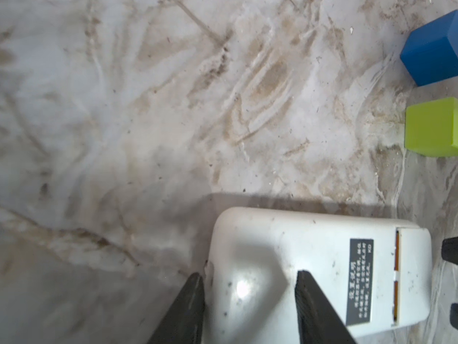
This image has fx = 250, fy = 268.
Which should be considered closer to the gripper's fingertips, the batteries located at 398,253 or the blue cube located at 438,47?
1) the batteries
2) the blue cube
1
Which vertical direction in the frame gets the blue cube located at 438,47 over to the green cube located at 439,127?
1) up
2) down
2
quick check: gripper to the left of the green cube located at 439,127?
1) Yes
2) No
1
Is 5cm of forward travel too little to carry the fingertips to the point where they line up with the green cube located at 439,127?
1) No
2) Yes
2
